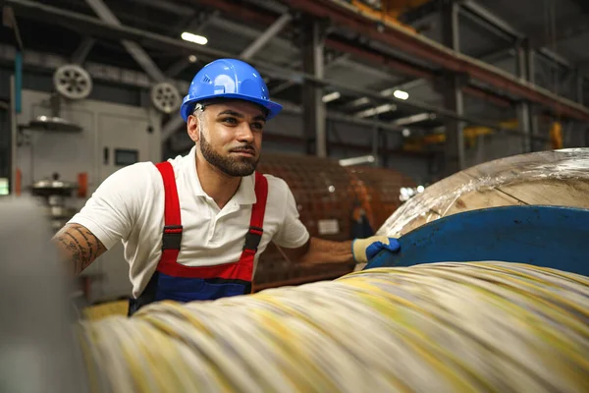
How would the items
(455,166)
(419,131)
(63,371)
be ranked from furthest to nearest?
1. (419,131)
2. (455,166)
3. (63,371)

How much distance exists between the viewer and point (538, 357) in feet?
1.59

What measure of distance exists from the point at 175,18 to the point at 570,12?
6.82 m

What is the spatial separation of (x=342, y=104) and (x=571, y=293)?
34.9 ft

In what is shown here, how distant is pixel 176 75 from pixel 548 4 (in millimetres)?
6808

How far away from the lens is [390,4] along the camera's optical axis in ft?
17.1

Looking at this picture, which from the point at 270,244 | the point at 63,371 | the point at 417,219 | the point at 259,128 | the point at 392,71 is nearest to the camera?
the point at 63,371

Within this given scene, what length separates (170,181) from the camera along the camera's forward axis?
1.50 meters

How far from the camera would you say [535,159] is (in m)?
1.27

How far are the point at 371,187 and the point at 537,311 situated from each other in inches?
132

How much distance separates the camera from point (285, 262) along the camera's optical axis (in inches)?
120

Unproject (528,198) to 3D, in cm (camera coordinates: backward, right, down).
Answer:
(-114, 70, 1)

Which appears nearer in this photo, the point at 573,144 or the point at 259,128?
the point at 259,128

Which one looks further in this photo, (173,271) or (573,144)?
(573,144)

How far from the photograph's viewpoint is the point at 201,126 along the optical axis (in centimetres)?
160

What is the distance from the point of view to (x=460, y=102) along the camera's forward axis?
20.0 feet

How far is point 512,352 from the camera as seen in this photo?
1.59 feet

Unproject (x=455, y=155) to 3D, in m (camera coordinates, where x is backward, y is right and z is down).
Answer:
(-5.88, 2.51, -0.63)

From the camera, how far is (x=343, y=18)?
4449 millimetres

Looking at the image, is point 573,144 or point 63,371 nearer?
point 63,371

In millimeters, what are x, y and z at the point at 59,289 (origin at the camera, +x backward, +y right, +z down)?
(-325, -202, 80)

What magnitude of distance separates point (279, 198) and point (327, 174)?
1.79 m

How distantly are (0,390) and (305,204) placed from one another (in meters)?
2.92
